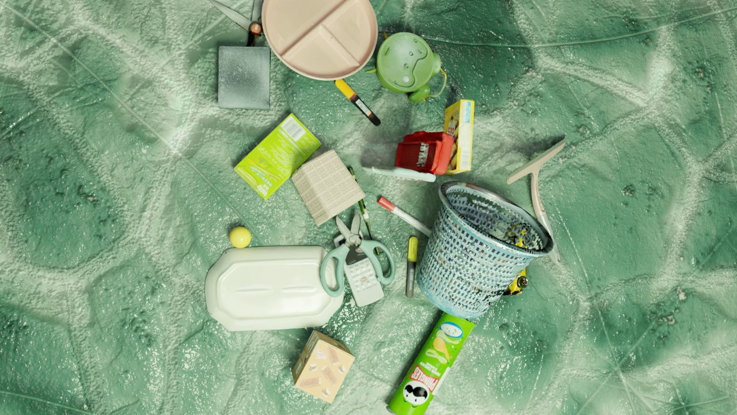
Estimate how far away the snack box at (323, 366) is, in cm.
99.2
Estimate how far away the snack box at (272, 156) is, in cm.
102.0
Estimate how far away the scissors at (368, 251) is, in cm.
102.9
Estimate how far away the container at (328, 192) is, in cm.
100.0
